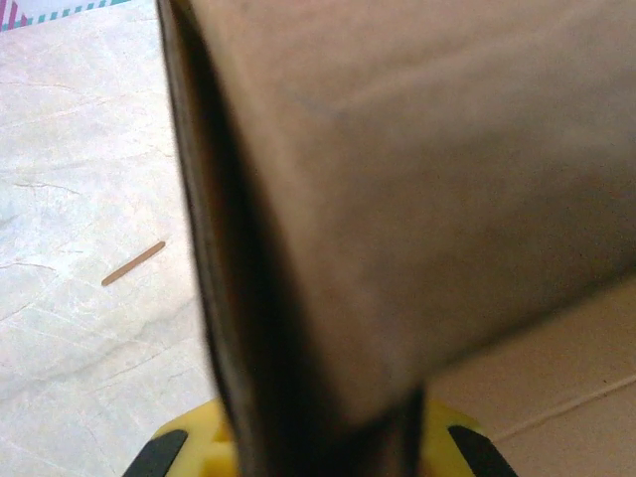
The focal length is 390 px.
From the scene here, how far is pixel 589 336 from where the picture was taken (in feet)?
0.546

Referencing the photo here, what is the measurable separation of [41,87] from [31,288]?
0.189 metres

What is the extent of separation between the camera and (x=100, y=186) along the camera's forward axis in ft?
0.828

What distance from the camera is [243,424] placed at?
7.2 cm

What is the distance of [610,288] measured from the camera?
0.177m

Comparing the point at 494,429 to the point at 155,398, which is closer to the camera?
the point at 494,429

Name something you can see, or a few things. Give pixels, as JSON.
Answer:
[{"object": "raised cardboard wall", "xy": [417, 179]}]

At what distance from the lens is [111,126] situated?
281 mm

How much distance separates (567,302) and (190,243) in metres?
0.192

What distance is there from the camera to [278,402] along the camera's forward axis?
0.074m

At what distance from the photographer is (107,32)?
0.347m

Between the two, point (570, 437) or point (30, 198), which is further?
point (30, 198)

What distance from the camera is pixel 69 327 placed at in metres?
0.203

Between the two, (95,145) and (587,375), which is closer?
(587,375)

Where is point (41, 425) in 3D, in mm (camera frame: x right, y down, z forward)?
(-126, 86, 179)

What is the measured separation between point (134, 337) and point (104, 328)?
0.018 metres

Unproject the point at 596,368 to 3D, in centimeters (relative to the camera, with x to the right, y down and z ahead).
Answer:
(11.9, 5.4, 16.1)

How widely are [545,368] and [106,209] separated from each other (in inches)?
9.83
